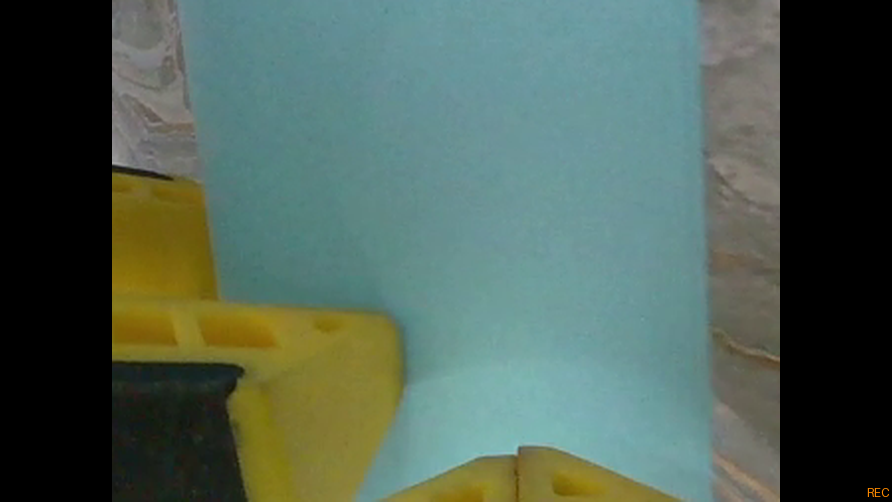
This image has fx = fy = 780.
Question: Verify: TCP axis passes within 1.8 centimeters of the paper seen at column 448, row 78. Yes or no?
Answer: no

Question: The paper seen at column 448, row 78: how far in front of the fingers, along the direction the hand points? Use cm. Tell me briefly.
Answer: Approximately 4.8 centimeters.

